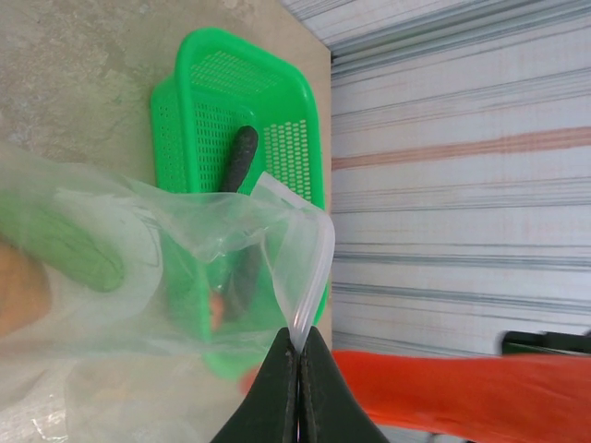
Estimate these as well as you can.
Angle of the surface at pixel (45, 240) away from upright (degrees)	69
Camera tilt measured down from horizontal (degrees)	32
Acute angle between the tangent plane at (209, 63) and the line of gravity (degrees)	14
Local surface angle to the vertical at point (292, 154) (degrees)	8
